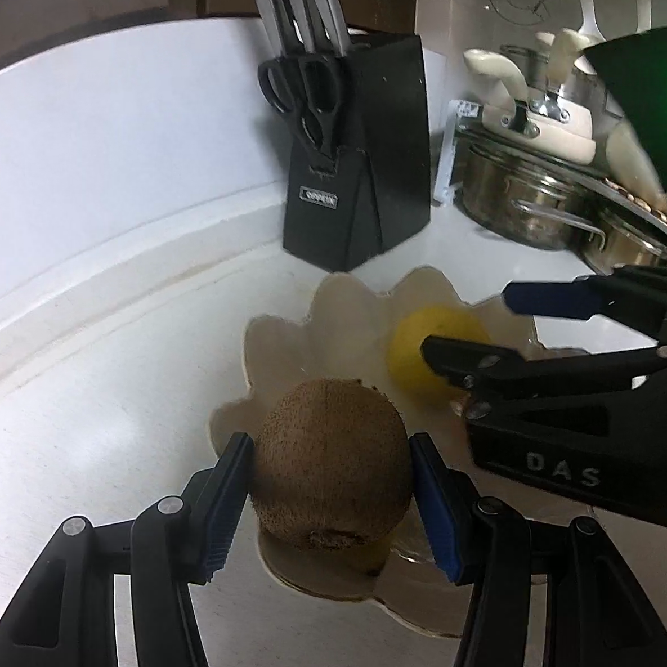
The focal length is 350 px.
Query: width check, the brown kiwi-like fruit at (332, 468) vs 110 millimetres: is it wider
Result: No.
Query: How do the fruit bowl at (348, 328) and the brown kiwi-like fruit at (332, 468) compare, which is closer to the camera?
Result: brown kiwi-like fruit
